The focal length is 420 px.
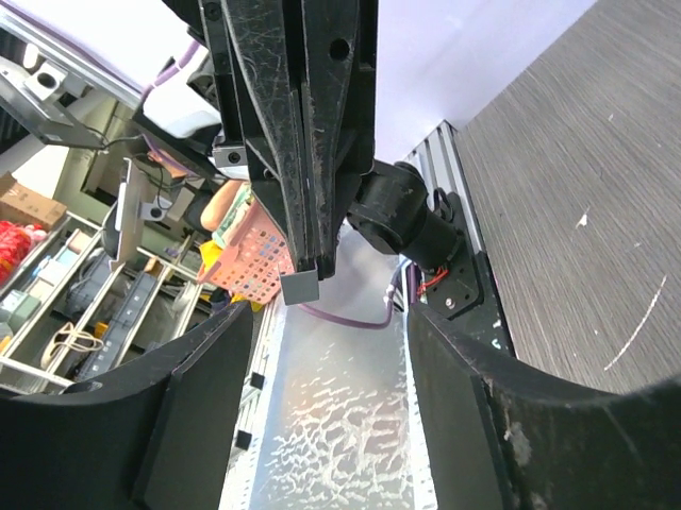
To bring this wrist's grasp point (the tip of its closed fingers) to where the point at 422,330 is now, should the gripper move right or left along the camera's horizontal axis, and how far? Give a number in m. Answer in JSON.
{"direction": "right", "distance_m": 0.028}

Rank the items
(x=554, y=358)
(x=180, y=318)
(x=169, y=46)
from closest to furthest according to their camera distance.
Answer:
(x=554, y=358), (x=169, y=46), (x=180, y=318)

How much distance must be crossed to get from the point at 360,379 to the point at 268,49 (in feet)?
1.488

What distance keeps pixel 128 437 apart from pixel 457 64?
0.721 metres

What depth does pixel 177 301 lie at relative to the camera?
3.742 metres

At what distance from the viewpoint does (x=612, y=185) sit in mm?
370

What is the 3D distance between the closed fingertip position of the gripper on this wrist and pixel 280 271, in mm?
809

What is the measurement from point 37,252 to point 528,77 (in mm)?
3654

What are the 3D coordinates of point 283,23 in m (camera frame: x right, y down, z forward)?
(-0.018, -0.083, 0.146)

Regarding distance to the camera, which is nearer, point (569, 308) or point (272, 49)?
point (272, 49)

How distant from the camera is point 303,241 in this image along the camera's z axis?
0.141 meters

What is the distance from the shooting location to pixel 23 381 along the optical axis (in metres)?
2.769

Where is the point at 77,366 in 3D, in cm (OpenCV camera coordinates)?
(-189.8, 78.4, 305.1)

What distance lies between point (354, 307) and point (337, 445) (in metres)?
0.211

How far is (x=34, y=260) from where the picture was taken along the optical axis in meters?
3.178

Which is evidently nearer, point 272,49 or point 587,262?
point 272,49

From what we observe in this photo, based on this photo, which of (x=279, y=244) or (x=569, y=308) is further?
(x=279, y=244)

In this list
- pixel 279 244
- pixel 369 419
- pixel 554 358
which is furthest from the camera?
pixel 279 244

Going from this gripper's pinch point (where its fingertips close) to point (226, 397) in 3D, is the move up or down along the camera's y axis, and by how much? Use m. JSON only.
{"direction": "down", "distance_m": 0.020}

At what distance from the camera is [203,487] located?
0.312ft

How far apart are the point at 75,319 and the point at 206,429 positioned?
12.178 feet

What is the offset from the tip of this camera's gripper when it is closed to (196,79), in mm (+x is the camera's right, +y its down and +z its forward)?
(-102, -154, 163)

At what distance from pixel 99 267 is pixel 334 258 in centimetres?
381.6

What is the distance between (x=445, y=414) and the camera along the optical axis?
100 millimetres

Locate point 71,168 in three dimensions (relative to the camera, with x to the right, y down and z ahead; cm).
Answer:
(-237.1, -82.5, 373.3)

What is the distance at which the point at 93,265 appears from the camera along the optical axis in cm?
341.5

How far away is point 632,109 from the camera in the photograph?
0.394 m
